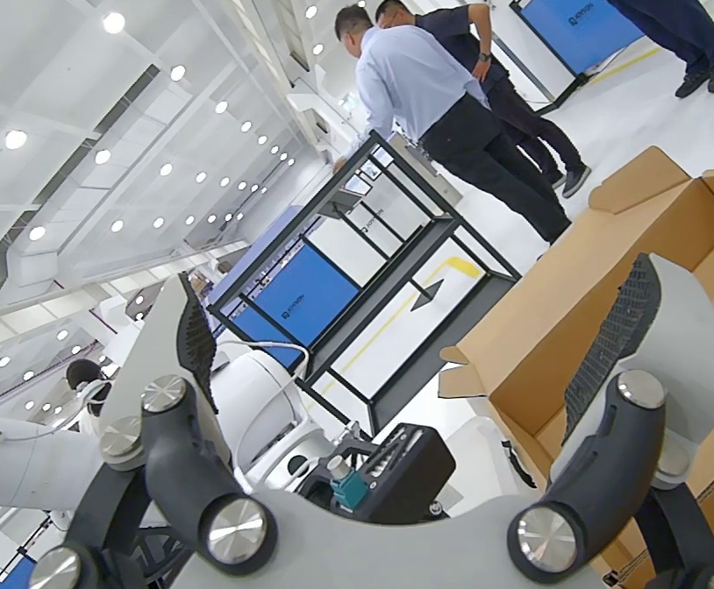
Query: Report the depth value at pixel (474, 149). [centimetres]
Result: 191.7cm
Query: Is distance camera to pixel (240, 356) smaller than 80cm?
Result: Yes
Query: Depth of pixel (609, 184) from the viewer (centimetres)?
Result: 53.9cm
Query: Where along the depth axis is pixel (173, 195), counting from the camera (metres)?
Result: 5.925m
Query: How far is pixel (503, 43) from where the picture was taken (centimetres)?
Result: 385.6cm
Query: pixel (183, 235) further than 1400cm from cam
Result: No
